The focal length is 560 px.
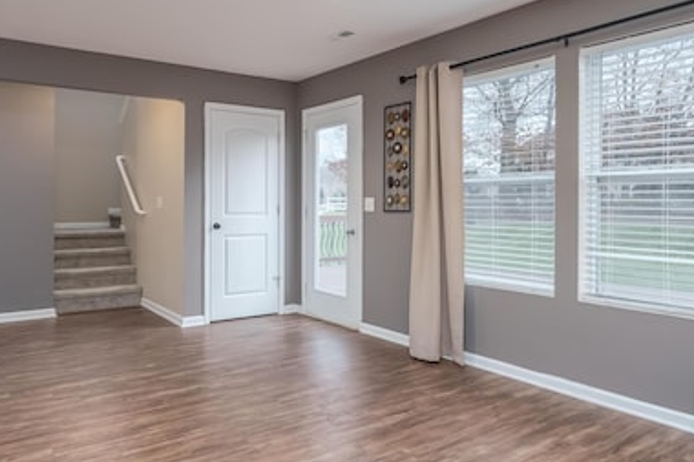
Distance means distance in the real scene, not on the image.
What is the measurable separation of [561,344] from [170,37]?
135 inches

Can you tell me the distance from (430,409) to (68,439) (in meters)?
1.89

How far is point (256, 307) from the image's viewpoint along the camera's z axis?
561 centimetres

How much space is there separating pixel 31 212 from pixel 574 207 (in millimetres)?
4755

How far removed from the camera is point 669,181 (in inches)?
123

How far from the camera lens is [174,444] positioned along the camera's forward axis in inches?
105

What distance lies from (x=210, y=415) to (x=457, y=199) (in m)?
2.15

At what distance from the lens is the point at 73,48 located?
4.29 metres

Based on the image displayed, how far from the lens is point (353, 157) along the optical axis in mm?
5100

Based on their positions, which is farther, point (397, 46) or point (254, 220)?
point (254, 220)

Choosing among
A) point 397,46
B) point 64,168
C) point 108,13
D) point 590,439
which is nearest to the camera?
point 590,439

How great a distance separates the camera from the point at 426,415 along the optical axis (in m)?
3.15

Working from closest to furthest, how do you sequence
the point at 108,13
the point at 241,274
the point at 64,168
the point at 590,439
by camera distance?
the point at 590,439 < the point at 108,13 < the point at 241,274 < the point at 64,168

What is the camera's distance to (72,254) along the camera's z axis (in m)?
6.15

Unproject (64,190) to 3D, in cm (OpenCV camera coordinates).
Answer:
(-384, -55, 733)

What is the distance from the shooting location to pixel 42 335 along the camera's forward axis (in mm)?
4702

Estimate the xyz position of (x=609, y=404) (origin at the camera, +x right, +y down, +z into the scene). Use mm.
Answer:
(1449, 962, 3354)

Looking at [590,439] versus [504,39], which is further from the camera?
[504,39]

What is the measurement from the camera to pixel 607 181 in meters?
3.39

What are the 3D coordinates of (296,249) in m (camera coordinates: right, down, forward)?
(-0.53, 0.18, 5.81)

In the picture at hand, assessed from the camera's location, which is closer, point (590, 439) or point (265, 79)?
point (590, 439)

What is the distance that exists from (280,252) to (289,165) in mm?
899

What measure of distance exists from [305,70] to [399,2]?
184 cm
